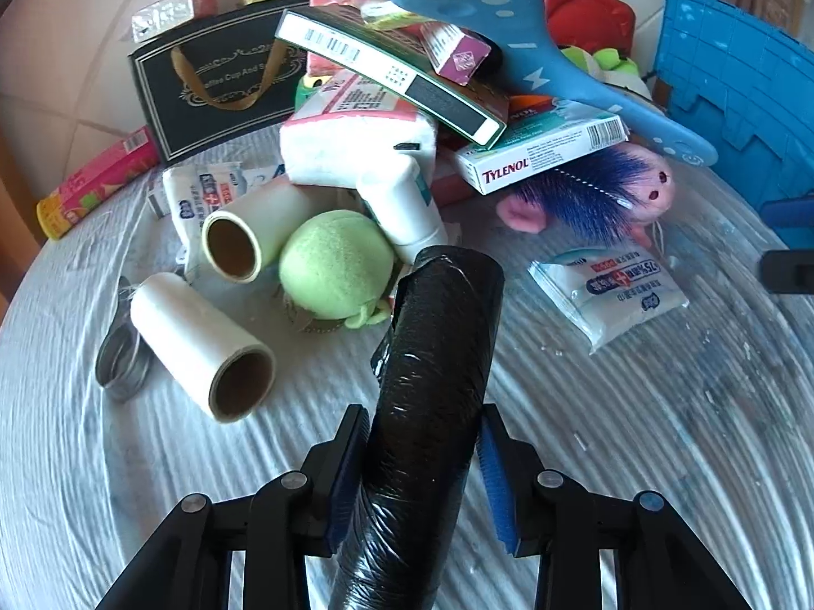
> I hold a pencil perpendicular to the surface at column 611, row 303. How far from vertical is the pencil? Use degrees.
19°
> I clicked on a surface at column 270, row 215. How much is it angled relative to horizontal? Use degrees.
53°
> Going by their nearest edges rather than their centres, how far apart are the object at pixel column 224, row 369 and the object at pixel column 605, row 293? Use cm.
16.6 cm
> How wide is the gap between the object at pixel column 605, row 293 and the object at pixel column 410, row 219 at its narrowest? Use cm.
6.3 cm
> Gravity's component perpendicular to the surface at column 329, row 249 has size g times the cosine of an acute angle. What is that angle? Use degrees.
27°
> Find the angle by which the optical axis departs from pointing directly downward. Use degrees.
38°
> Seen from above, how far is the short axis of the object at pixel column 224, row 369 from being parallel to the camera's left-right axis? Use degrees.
58°
